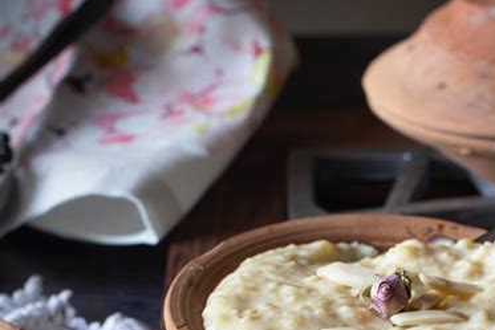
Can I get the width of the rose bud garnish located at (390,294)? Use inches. 0.4 in
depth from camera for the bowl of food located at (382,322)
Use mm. 488 mm
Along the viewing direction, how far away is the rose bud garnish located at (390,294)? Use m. 0.484 m
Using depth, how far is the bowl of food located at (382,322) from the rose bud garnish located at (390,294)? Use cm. 1.0 cm
